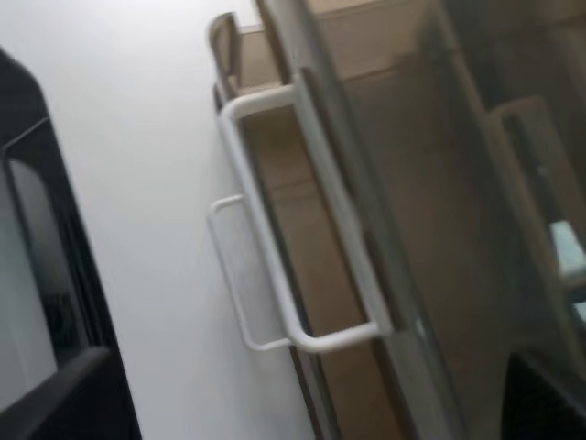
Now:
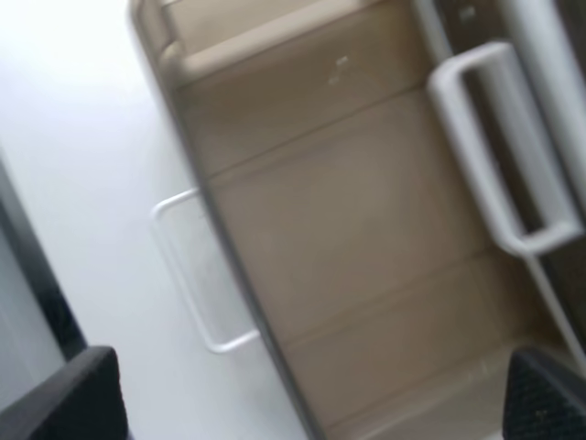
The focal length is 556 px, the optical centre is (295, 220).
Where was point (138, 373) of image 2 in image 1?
[140, 379]
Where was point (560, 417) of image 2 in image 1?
on the gripper
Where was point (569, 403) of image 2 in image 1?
on the gripper
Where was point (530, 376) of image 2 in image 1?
on the gripper
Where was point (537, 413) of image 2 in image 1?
on the gripper
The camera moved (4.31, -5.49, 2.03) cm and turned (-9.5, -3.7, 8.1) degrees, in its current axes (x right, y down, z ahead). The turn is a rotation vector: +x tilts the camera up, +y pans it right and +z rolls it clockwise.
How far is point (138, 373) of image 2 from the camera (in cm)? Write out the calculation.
In image 1: (140, 379)
Lens distortion: small
With the camera's turn undone = (140, 379) rotated by (9.5, 3.7, -8.1) degrees = (199, 298)
Parallax in y = 298 - 373 = -75 px
Pixels from centre = 298 - 220 = 78 px
Depth = (focal length · move down - pixels from centre · move ahead) / parallax = (556 · (-5.49) - 78 · 2.03) / (-75) = (-3052.44 - 158.34) / (-75) = -3210.78 / (-75) = 42.8 cm
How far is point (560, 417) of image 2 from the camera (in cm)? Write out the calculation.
In image 1: it moves with the camera, so can't triangulate
Depth by eye ≈ 8.9 cm
